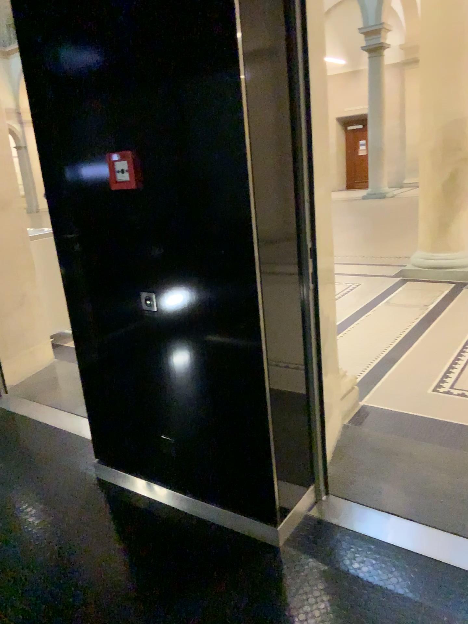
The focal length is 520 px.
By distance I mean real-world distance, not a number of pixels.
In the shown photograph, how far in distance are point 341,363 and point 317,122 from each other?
75.0 inches

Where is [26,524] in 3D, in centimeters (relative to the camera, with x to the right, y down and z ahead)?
(-92, 98, 232)

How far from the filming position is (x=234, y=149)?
164 centimetres

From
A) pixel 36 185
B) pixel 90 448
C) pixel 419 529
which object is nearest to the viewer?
pixel 419 529

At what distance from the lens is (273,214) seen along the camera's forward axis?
5.84ft

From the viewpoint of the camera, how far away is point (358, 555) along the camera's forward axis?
1925 mm

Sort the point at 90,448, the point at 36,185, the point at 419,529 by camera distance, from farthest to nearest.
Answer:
the point at 36,185 > the point at 90,448 > the point at 419,529

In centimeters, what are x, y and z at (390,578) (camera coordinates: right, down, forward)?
(55, 95, 181)

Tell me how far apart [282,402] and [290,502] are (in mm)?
401

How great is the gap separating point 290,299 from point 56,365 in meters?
2.82

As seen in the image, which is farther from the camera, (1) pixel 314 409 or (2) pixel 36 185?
(2) pixel 36 185

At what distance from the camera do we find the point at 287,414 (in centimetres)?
194

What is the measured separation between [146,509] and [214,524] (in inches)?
13.3

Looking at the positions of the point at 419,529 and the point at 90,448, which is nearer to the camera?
the point at 419,529

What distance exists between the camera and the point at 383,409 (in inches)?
117

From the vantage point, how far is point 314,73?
2195mm

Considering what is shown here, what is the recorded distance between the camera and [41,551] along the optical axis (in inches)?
84.7

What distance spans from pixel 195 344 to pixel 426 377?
1.93 metres

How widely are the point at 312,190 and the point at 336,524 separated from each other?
135 centimetres

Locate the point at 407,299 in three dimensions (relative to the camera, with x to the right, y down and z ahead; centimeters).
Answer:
(162, -5, 482)

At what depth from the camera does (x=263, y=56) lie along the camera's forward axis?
1.67m

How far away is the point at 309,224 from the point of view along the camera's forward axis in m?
1.95
